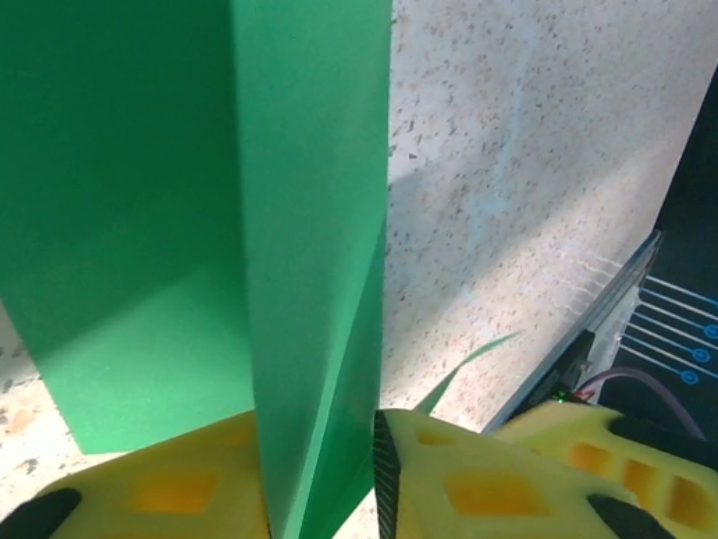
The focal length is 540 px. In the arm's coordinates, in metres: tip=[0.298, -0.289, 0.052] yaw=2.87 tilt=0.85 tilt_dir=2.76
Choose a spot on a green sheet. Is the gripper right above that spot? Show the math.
Green sheet: pixel (138, 88)
Going straight down, the gripper lands at: (207, 339)
Offset right in the picture ≈ -0.005 m
Offset up in the picture ≈ 0.054 m
Picture right, in the arm's axes = (cos(yaw), sin(yaw)) = (cos(2.87), sin(2.87)) = (-0.963, 0.268)
Picture up, in the arm's axes = (-sin(yaw), cos(yaw)) = (-0.268, -0.963)
Move = offset right × picture right + offset up × picture up = -0.005 × (-0.963, 0.268) + 0.054 × (-0.268, -0.963) = (-0.010, -0.053) m
Target = tip + move = (0.298, -0.289) + (-0.010, -0.053) = (0.288, -0.342) m
Distance to move = √((-0.010)² + (-0.053)²) = 0.054 m
Lined up (within 0.02 m)? 0.054 ≥ 0.02, so no
